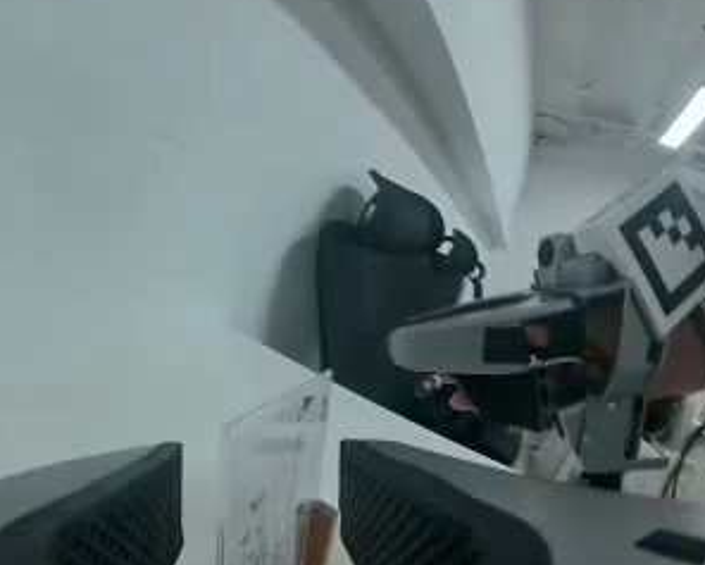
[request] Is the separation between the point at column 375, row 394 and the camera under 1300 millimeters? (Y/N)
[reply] Y.
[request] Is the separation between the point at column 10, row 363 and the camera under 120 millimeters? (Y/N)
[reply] N.
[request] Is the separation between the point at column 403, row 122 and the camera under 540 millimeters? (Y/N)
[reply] N.
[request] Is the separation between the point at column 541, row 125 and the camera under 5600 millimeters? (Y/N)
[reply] Y.
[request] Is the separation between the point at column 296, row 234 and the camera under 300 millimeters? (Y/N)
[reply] N.
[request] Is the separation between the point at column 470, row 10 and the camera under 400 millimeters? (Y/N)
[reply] N.
